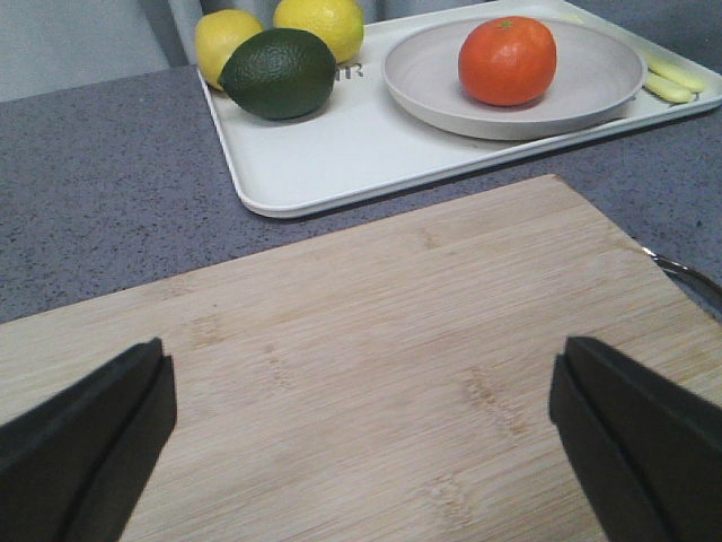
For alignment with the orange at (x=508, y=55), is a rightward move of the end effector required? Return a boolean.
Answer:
True
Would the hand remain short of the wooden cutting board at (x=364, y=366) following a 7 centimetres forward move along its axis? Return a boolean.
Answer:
True
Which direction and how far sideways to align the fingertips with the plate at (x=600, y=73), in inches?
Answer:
Right 7.9 inches
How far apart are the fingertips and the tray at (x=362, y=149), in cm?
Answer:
30.0 centimetres
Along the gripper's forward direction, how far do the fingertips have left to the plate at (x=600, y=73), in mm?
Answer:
380 millimetres
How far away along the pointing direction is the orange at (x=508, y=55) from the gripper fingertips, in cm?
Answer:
31.1 centimetres
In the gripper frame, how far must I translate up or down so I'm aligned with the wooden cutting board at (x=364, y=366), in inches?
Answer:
Down 2.4 inches
